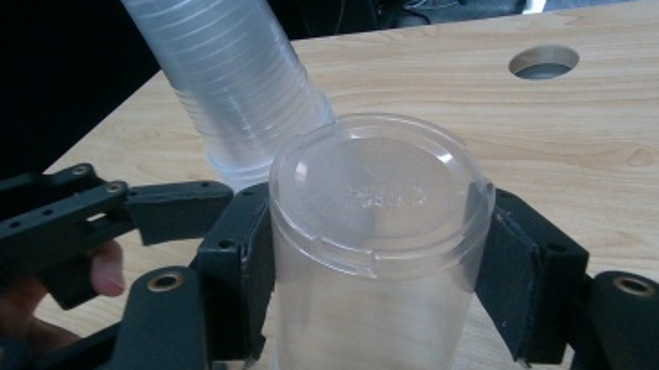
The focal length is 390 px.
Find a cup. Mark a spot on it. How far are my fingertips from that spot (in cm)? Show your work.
Where the fingertips would meet: pixel (364, 217), depth ≈ 11.2 cm
Cup: pixel (383, 193), depth ≈ 8.8 cm
Ahead = object depth - fingertip depth = 8.8 - 11.2 = -2.4 cm
Right of the fingertips ≈ 0.2 cm
Down from the fingertips ≈ -0.7 cm
Total distance = √(ahead² + right² + down²) = √((-2.4)² + 0.2² + (-0.7)²) = 2.5 cm
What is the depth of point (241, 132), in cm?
17.6
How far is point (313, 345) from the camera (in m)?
0.091
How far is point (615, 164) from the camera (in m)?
0.227
